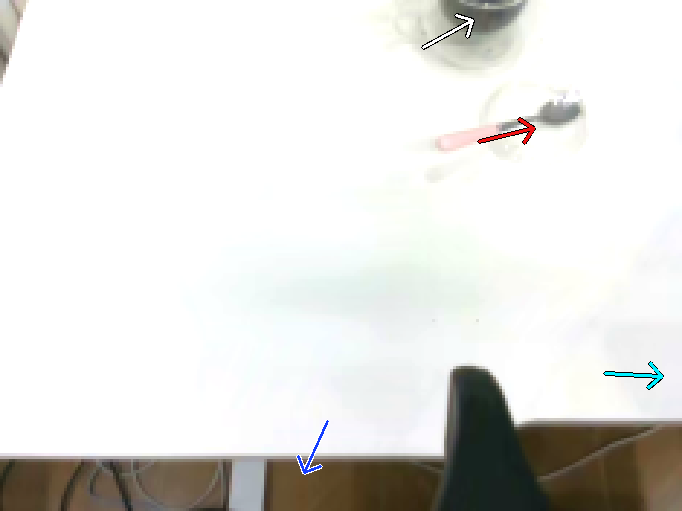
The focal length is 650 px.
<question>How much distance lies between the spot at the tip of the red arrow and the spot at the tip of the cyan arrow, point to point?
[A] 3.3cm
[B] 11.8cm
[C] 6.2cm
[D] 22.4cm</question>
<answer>D</answer>
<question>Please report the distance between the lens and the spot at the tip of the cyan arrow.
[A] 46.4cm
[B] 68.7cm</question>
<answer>A</answer>
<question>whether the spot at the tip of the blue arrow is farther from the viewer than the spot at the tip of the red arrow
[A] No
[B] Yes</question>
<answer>B</answer>
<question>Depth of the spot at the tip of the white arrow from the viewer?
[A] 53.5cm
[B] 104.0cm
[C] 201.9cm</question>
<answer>A</answer>
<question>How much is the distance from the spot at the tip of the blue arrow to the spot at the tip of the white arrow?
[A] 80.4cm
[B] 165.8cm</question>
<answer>A</answer>
